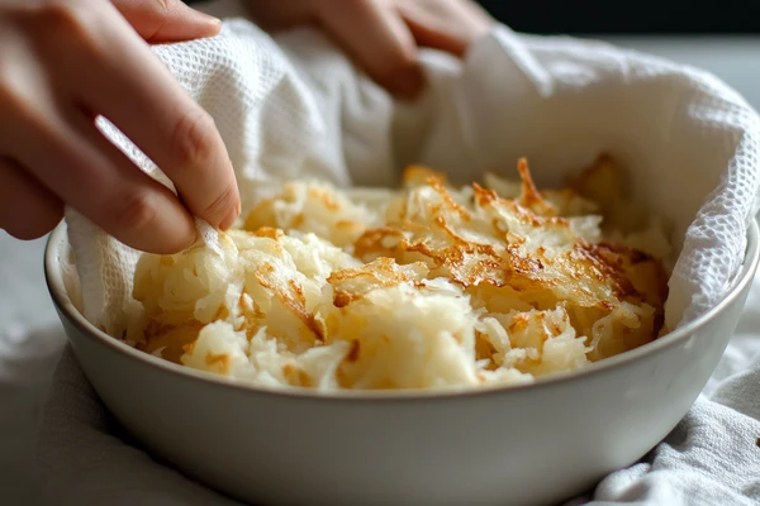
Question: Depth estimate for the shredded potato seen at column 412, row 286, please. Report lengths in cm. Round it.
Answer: 34 cm.

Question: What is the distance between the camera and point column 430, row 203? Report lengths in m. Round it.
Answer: 0.40 m.

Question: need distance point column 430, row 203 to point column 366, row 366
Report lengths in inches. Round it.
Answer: 4 in.

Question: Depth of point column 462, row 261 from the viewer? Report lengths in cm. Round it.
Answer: 36 cm.

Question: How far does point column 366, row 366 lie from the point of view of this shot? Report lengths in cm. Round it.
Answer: 32 cm.

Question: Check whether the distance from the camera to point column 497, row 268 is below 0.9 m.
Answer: Yes.

